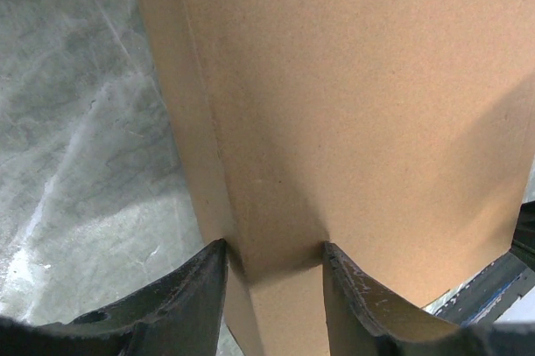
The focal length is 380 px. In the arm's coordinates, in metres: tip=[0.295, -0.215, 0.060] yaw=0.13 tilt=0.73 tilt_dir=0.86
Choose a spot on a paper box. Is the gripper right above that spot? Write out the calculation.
Paper box: pixel (358, 122)
Going straight down, the gripper lands at: (275, 248)
Gap right in the image ≈ 0.028 m
Gap up in the image ≈ 0.049 m
Image right, in the arm's axes = (cos(yaw), sin(yaw)) = (cos(0.13), sin(0.13)) = (0.992, 0.130)
Image up, in the arm's axes = (-sin(yaw), cos(yaw)) = (-0.130, 0.992)
Move = gap right * image right + gap up * image up = 0.028 * (0.992, 0.130) + 0.049 * (-0.130, 0.992) = (0.021, 0.052) m
Goal = tip + move = (0.295, -0.215) + (0.021, 0.052) = (0.316, -0.163) m
Distance to move = sqrt(0.021^2 + 0.052^2) = 0.056 m
Lined up (within 0.02 m)? 0.056 >= 0.02, so no
